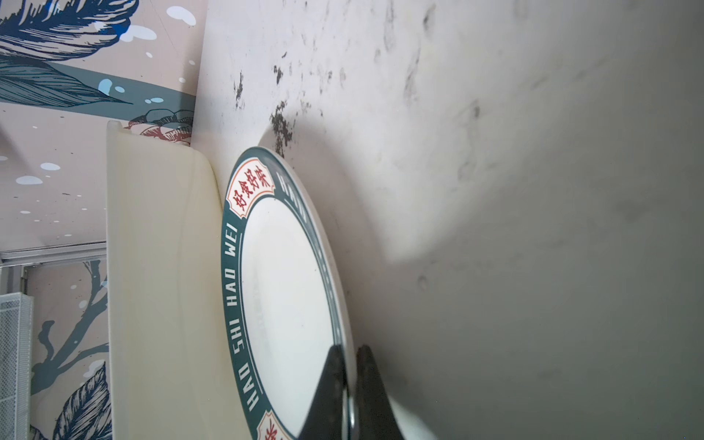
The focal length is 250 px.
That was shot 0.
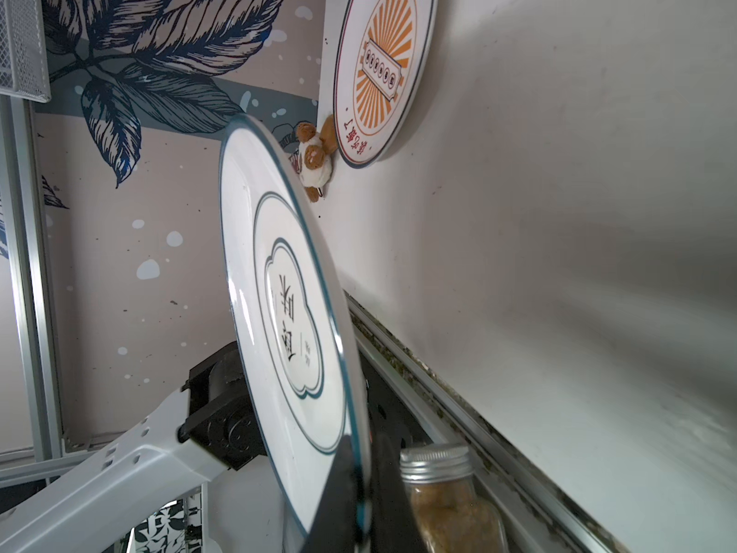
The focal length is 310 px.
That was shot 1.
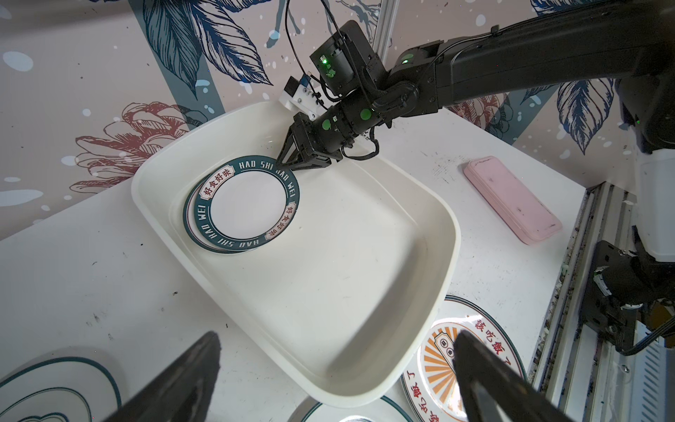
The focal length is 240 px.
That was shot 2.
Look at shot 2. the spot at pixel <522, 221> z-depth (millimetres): 463
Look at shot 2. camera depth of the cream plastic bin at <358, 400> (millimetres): 235
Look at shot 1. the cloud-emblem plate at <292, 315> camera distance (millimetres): 146
